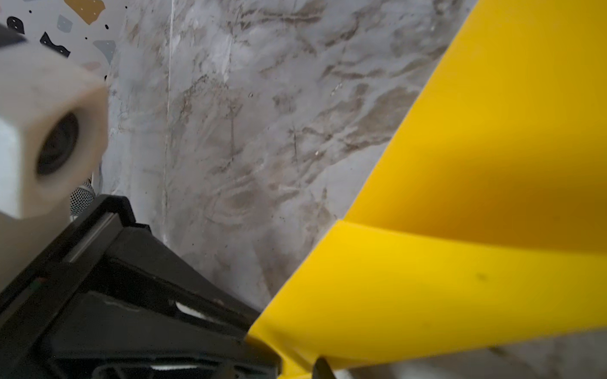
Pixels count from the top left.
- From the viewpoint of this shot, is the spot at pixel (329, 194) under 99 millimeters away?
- nope
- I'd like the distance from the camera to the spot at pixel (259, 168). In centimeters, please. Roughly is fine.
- Estimated at 16 centimeters.
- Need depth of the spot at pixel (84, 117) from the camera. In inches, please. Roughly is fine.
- The spot at pixel (84, 117) sits about 3 inches away.
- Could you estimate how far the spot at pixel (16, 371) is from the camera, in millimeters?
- Roughly 73 millimeters from the viewpoint.
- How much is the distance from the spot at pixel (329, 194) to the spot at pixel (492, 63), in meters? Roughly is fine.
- It's about 0.07 meters.
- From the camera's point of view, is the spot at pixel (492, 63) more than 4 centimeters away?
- yep
